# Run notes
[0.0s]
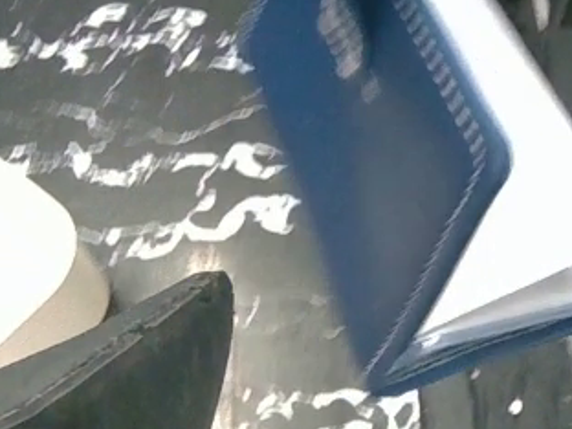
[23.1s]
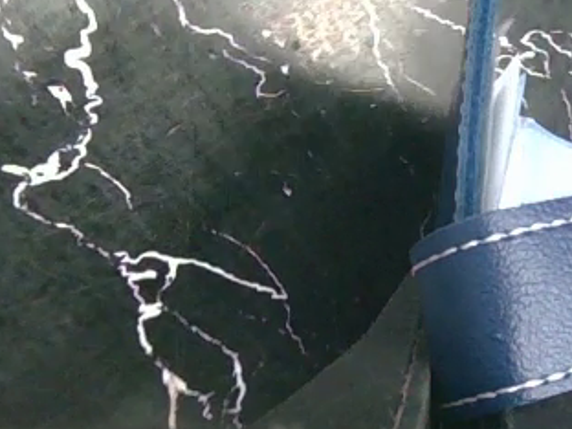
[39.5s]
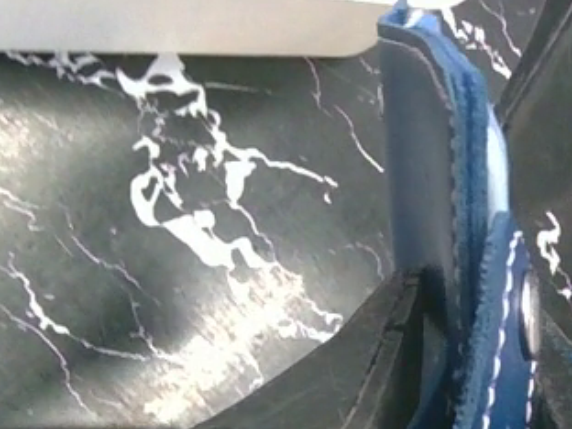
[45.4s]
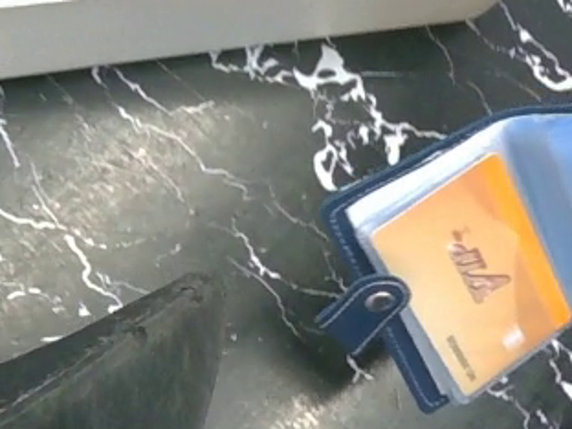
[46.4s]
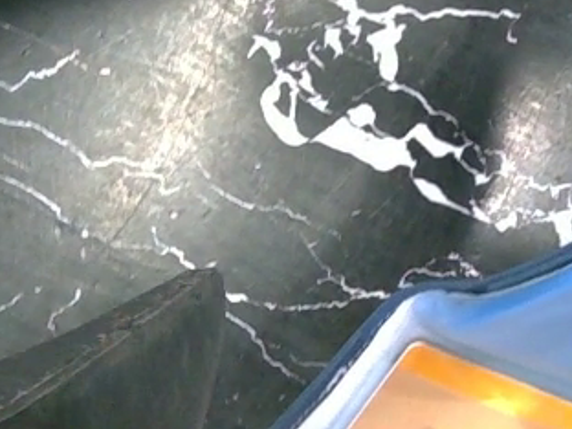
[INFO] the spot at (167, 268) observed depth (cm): 25.0
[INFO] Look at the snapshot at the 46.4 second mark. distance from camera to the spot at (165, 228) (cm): 25.0
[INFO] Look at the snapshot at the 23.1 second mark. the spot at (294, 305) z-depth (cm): 20.6
